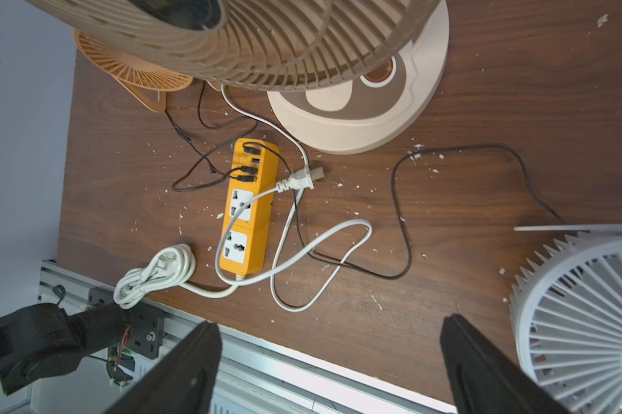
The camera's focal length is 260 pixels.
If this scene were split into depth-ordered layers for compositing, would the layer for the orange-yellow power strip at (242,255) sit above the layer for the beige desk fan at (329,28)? no
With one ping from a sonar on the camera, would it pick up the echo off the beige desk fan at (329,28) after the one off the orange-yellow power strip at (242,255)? no
